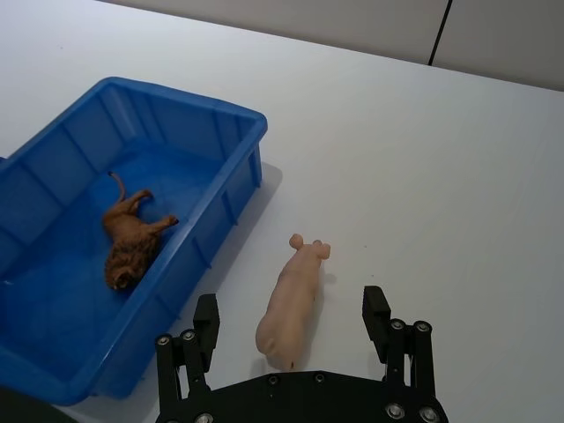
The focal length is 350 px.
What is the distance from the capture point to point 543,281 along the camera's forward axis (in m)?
0.275

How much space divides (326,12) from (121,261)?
0.409 meters

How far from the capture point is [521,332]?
25.3 centimetres

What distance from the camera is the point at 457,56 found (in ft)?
1.426

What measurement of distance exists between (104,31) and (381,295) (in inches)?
22.98

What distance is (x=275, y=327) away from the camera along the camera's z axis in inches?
8.28

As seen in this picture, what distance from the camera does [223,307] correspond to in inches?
10.85

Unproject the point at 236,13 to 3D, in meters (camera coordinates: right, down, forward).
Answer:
(-0.065, -0.300, 0.522)

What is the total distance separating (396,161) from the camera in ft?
1.173

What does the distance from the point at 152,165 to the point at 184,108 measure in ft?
0.254

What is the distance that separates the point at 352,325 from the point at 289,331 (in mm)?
72

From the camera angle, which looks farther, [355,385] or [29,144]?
[29,144]

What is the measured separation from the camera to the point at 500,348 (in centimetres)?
24.7

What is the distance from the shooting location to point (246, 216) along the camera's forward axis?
1.067ft

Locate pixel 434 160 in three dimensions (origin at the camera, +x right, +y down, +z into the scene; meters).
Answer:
(0.160, -0.053, 0.356)

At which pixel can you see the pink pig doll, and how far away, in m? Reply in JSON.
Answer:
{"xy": [295, 278], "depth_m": 0.231}

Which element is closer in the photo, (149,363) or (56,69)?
(149,363)

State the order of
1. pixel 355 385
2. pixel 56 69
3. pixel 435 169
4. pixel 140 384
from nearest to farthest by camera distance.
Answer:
1. pixel 355 385
2. pixel 140 384
3. pixel 435 169
4. pixel 56 69
